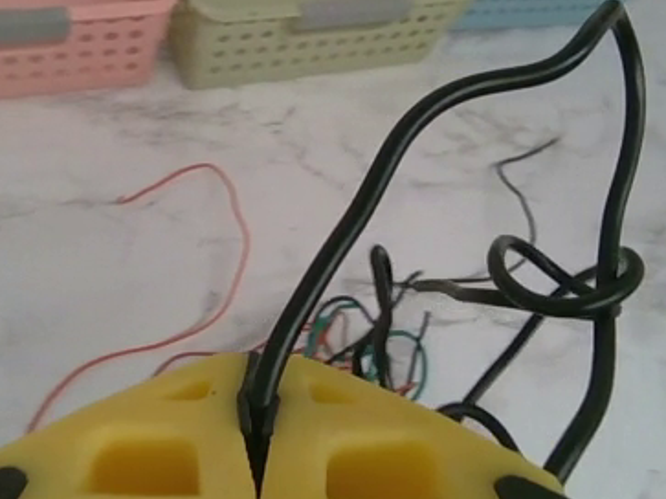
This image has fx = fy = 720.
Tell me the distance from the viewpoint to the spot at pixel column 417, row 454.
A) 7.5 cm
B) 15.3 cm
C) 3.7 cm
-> A
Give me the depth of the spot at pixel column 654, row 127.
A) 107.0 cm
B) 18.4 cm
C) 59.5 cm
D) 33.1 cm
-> C
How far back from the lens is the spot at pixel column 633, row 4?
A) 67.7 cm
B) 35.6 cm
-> A
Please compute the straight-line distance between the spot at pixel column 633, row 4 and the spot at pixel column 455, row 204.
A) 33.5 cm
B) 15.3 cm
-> A
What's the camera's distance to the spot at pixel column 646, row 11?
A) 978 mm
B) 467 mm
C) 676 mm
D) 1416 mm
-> C
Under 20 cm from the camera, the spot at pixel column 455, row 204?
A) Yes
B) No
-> B
